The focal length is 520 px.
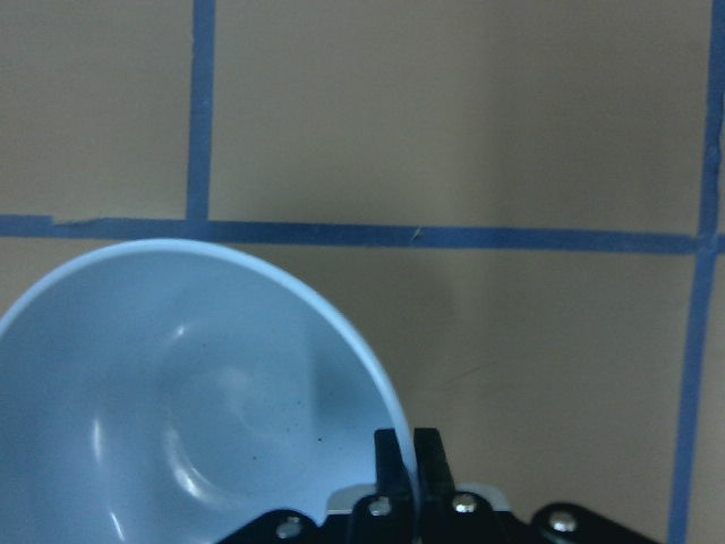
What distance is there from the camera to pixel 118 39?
0.231 metres

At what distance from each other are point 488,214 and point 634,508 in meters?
0.161

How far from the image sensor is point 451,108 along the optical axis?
0.242 metres

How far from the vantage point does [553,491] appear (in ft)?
0.831

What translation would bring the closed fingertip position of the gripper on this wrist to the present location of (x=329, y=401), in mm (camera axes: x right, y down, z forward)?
(-25, -14, 16)

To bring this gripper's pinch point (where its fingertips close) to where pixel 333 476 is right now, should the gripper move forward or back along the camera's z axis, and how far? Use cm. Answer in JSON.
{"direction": "back", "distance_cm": 3.2}

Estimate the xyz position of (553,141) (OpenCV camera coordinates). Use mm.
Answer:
(87, -61, 245)

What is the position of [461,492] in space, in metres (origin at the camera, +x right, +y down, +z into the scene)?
(0.021, 0.050, 0.118)

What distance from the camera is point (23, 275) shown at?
233 millimetres

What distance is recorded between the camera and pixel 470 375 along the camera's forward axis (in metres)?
0.248

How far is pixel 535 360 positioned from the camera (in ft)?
0.819

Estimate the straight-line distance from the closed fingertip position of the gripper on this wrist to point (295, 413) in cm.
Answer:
4.3

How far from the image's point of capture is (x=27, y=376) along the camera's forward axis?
15.6 cm

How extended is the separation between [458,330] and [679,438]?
122 millimetres

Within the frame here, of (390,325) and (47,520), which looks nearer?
(47,520)

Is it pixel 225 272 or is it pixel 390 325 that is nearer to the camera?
pixel 225 272

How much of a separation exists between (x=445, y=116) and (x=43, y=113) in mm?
179

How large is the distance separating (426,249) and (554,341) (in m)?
0.076

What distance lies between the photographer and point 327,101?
238 millimetres

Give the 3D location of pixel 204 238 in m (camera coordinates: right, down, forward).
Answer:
(-0.074, -0.015, 0.237)

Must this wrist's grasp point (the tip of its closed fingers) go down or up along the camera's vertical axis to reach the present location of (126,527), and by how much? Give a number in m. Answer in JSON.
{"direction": "down", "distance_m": 0.027}

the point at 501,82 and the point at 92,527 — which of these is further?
the point at 501,82

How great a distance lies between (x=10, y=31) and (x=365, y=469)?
0.780 feet

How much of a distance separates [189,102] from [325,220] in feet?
0.262

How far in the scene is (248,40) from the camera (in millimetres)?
235
